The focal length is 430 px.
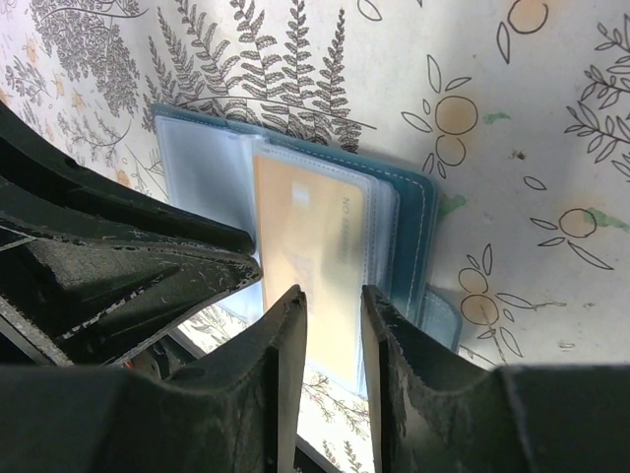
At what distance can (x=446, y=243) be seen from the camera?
133 mm

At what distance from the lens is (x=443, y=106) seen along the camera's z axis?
119 millimetres

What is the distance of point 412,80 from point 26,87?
0.379 meters

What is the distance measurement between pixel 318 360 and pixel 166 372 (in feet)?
0.719

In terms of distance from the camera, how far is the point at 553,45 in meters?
0.095

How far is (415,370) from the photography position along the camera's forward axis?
0.075 metres

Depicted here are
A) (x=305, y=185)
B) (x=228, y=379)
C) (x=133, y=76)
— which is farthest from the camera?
(x=133, y=76)

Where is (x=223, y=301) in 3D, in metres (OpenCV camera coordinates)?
(-0.052, 0.037, 0.247)

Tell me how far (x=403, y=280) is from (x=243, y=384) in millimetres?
90

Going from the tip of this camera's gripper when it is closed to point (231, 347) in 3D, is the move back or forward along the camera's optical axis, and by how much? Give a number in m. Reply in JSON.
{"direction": "back", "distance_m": 0.057}

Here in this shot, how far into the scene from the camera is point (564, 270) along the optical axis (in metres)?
0.110

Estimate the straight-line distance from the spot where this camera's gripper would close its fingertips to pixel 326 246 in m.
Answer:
0.020

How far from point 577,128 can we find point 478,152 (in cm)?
2.5

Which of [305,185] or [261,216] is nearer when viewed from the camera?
[305,185]

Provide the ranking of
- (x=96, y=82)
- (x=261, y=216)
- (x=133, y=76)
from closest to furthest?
(x=261, y=216) < (x=133, y=76) < (x=96, y=82)

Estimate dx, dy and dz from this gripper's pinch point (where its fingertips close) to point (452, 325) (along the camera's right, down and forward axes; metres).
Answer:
(0.040, 0.010, -0.007)

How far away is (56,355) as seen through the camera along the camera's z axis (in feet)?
0.511

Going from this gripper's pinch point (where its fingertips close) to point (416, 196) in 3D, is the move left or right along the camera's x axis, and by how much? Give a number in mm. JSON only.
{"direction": "right", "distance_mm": 25}

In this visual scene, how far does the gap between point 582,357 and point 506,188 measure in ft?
0.171

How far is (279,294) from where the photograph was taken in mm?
190

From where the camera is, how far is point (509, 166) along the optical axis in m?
0.112

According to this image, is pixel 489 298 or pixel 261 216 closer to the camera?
pixel 489 298

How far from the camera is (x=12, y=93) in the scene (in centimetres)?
40.5

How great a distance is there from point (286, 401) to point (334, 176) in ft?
0.257

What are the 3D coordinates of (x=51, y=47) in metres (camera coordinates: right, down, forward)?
(-0.182, -0.131, 0.303)

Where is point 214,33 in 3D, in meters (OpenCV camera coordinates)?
(-0.041, -0.083, 0.177)

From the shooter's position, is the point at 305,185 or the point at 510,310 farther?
the point at 305,185
